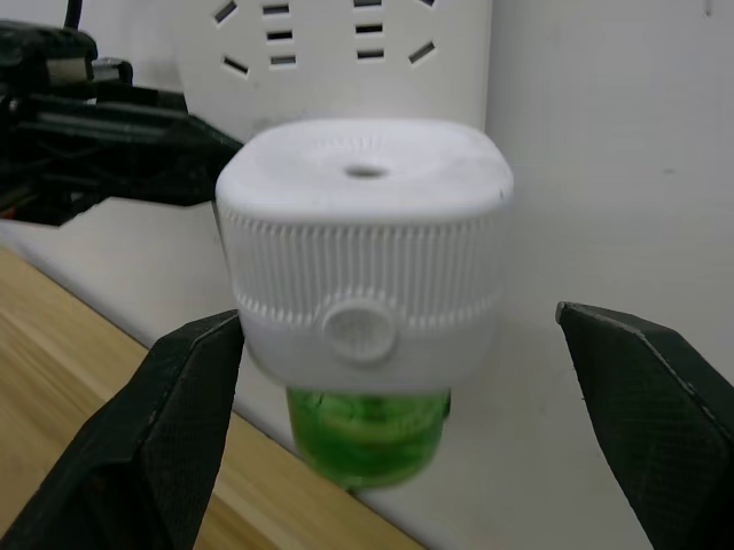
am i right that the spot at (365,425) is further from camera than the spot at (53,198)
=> No
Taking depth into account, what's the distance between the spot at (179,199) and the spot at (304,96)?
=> 5.1cm
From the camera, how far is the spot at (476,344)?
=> I'd say 9.0cm.
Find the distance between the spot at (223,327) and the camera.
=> About 8.2cm.
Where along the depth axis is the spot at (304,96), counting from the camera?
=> Depth: 12.3cm.
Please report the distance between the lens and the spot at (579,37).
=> 12.3cm from the camera.
